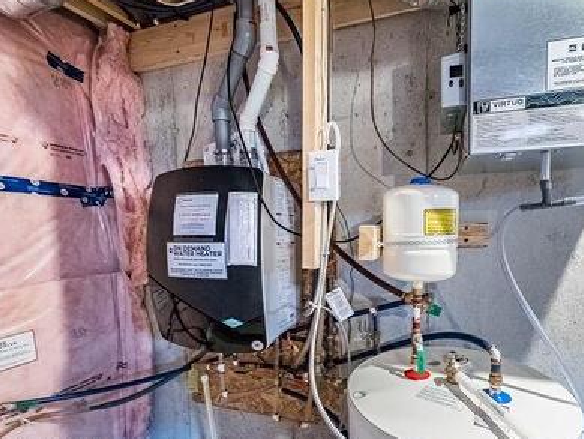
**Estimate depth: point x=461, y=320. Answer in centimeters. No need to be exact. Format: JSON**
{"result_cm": 121}

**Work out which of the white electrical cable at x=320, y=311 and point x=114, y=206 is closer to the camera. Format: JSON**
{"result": "white electrical cable at x=320, y=311"}

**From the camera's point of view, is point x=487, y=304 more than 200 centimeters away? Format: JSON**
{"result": false}

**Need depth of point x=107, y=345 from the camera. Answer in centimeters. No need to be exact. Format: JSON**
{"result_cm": 145}

